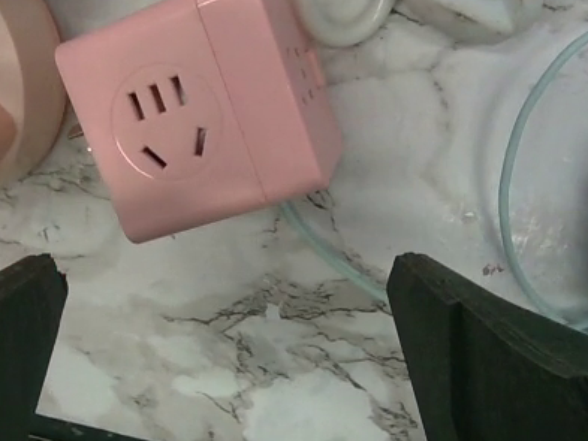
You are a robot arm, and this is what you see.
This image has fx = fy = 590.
[request] How much distance lies between the surface at 186,15 and the surface at 440,47, point to point? Round it.
[reply] 9cm
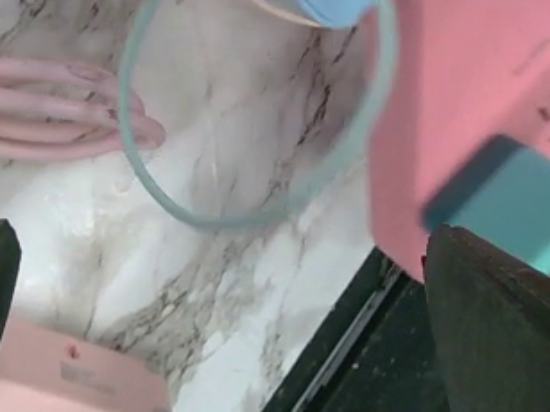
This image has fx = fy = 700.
[request] How much distance lies between the surface at 502,2 and the surface at 464,350, point to point? Round it.
[reply] 12cm
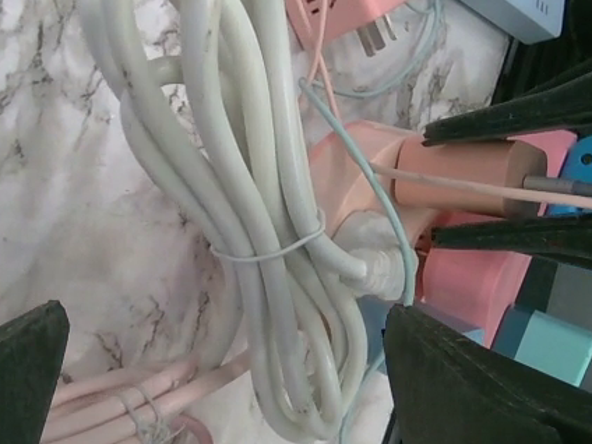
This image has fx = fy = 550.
[request] How much distance lies between the surface at 334,143 and the surface at 126,189, point to point? Round it.
[reply] 11cm
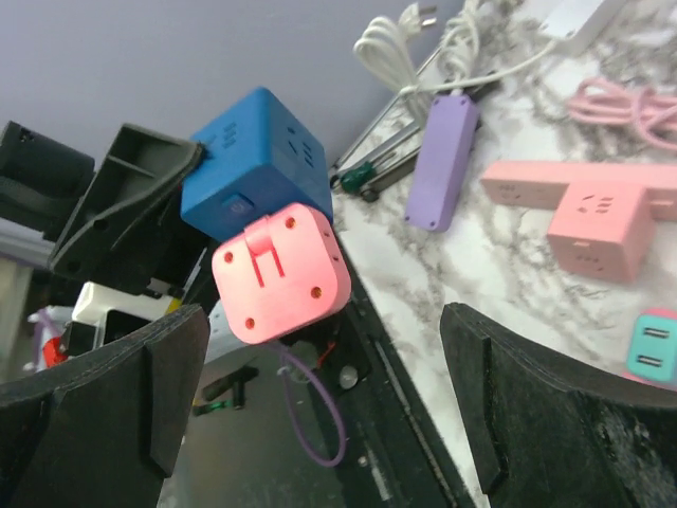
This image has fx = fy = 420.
[request] How much distance lies between the surface at 235,456 and the surface at 165,109, point to point? Round it.
[reply] 54cm
